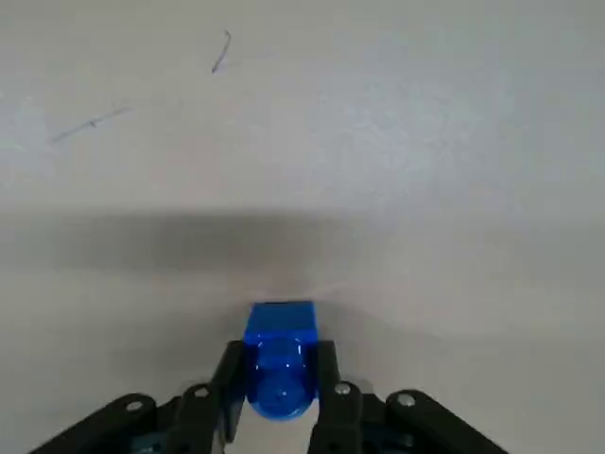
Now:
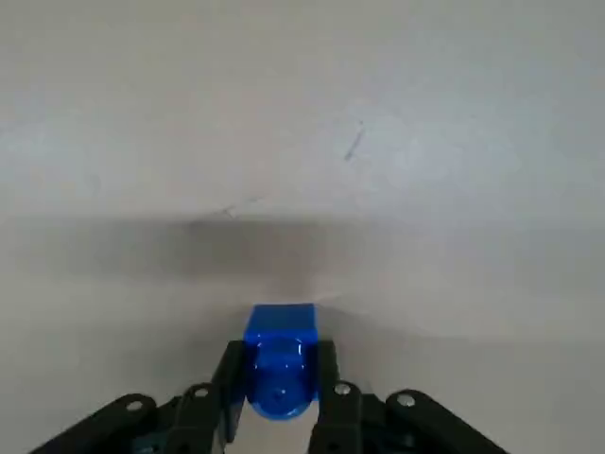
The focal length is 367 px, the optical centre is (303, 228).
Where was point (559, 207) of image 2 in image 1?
[423, 122]
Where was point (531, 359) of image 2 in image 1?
[397, 276]
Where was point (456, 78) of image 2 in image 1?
out of view
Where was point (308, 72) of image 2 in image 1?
out of view
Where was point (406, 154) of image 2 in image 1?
[271, 64]
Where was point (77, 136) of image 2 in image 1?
out of view
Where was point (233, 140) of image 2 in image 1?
[94, 46]
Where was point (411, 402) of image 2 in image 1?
on the gripper
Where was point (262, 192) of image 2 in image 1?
[126, 102]
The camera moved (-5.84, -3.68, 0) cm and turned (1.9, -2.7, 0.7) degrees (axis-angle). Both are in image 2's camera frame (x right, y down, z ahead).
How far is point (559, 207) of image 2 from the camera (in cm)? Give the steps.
Match in image 1: (423, 122)
Lens distortion: small
With the camera's turn undone = (423, 122) rotated by (-1.9, 2.7, -0.7) degrees = (440, 132)
Disparity in x = 440 - 559 = -119 px
Pixels from centre = 440 - 303 = 137 px
Depth = (focal length × move right - pixels from centre × move ahead) / disparity = (367 × (-5.84) - 137 × 0) / (-119) = (-2143.28 - 0) / (-119) = -2143.28 / (-119) = 18.0 cm
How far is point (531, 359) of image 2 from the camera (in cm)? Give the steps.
Match in image 1: (397, 276)
Lens distortion: small
With the camera's turn undone = (397, 276) rotated by (-1.9, 2.7, -0.7) degrees = (417, 288)
Disparity in x = 417 - 531 = -114 px
Pixels from centre = 417 - 303 = 114 px
Depth = (focal length × move right - pixels from centre × move ahead) / disparity = (367 × (-5.84) - 114 × 0) / (-114) = (-2143.28 - 0) / (-114) = -2143.28 / (-114) = 18.8 cm
